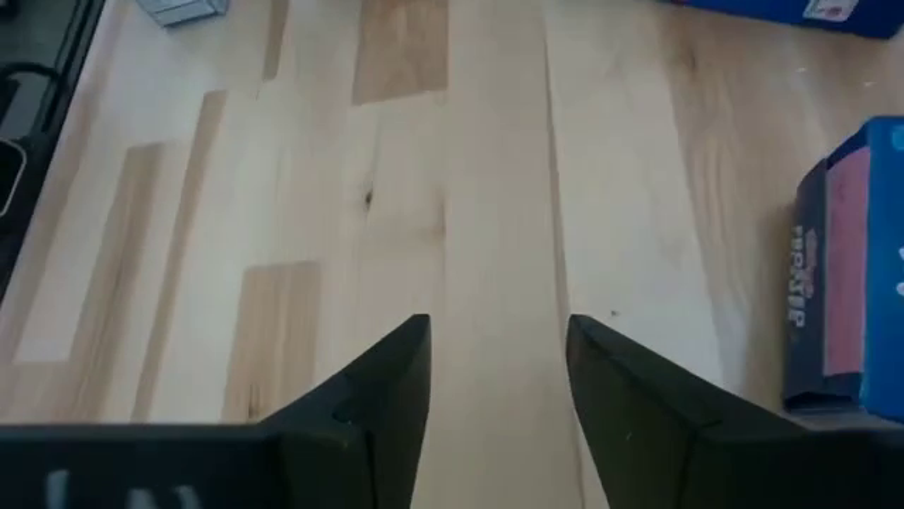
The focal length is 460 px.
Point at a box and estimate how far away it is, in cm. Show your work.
Pixel: (845, 283)
Endpoints: (843, 143), (843, 410)
Span in pixels = 410 - 143 = 267 px
Actual span ≈ 6.7 cm
Depth = focal length * actual span / span in pixels = 460 * 6.7 / 267 = 11.5 cm
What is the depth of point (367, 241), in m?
0.182
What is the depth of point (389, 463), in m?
0.068
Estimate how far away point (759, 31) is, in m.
0.169
